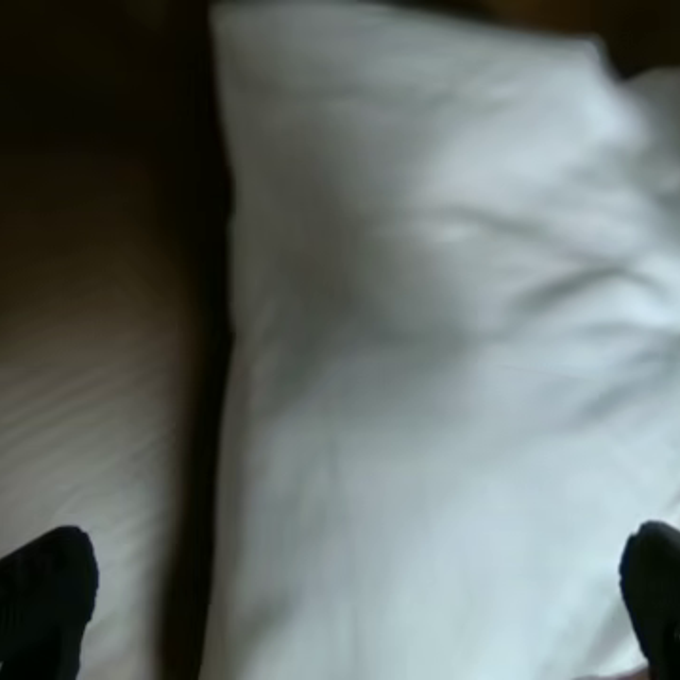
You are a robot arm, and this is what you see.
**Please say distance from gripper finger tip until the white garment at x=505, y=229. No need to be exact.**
Around 124 mm.

